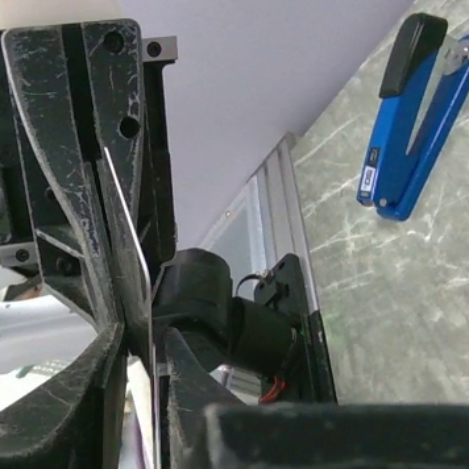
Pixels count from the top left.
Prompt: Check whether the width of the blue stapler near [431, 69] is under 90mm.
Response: yep

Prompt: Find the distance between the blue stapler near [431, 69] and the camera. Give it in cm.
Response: 39cm

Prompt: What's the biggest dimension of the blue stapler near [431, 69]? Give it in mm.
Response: 139mm

